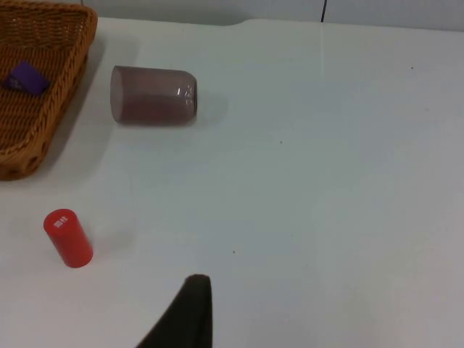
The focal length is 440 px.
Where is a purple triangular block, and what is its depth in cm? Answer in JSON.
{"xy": [25, 75], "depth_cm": 56.9}
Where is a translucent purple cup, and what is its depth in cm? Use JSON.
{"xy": [152, 94], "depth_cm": 51.5}
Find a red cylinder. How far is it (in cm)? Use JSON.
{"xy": [67, 237], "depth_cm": 38.6}
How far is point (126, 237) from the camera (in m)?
0.449
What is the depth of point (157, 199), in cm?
48.2
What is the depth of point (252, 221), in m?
0.465
